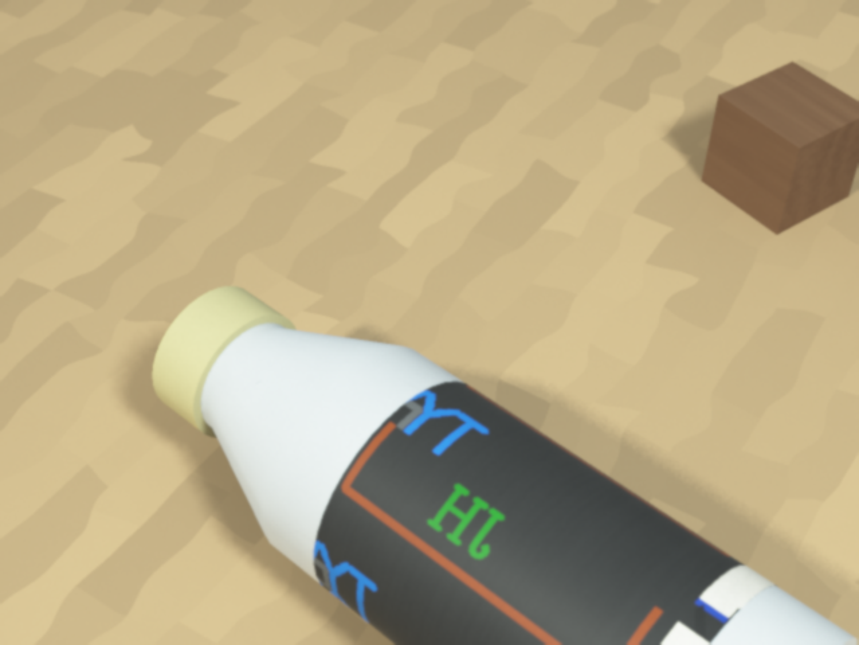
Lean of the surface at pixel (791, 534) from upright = 90°
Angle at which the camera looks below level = 44°
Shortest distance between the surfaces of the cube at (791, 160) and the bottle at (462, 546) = 12.2 centimeters
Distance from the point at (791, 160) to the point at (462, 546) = 16.4 centimeters
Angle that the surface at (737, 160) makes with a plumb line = 0°
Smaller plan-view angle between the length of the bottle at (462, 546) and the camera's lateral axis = 42°
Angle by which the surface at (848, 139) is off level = 90°
